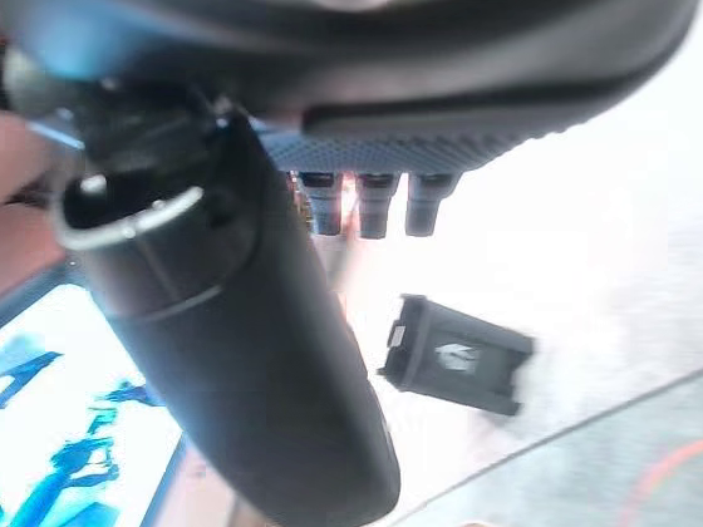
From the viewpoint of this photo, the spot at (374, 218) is 5.9 in away.
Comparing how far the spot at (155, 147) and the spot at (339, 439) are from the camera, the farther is the spot at (339, 439).
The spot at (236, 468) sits 3.1 in from the camera.
